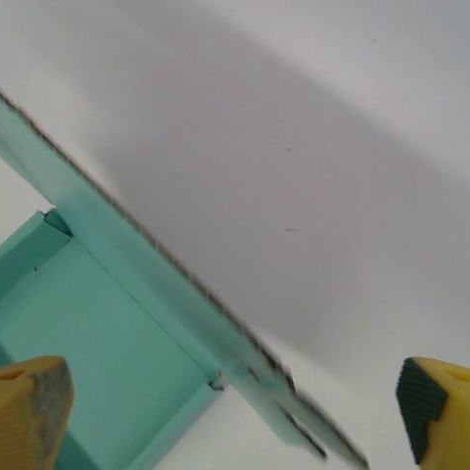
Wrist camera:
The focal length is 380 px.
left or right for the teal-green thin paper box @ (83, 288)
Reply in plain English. From what I can see, left.
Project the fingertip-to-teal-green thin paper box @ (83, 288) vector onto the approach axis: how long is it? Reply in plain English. About 14.5 cm.
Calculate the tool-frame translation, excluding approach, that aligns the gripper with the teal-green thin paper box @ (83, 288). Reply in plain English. Move the gripper 10.1 cm to the left and 7.1 cm down.
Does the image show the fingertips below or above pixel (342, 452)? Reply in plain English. The fingertips appear above pixel (342, 452) in the image.
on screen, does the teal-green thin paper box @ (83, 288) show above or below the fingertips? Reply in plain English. In the photo, the teal-green thin paper box @ (83, 288) is above the fingertips.
